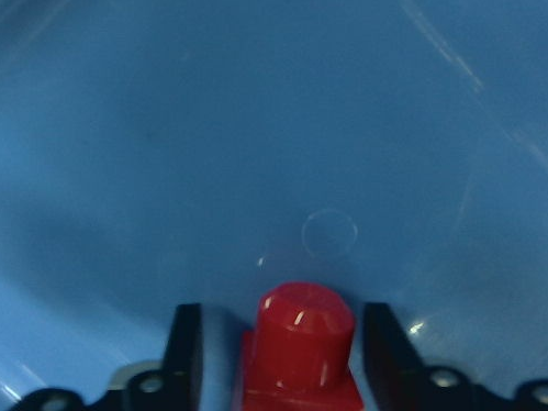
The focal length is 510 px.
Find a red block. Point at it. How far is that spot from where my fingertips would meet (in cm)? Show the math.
Where the fingertips would meet: at (281, 332), depth ~ 16.0 cm
Red block: at (294, 369), depth ~ 13.1 cm
Ahead = object depth - fingertip depth = 13.1 - 16.0 = -2.9 cm
Right of the fingertips ~ 0.1 cm
Down from the fingertips ~ -0.1 cm
Straight-line distance = sqrt(ahead**2 + right**2 + down**2) = sqrt((-2.9)**2 + 0.1**2 + (-0.1)**2) = 2.9 cm
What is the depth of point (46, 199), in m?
0.148
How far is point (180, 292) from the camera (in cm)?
15.3
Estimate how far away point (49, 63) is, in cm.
14.2
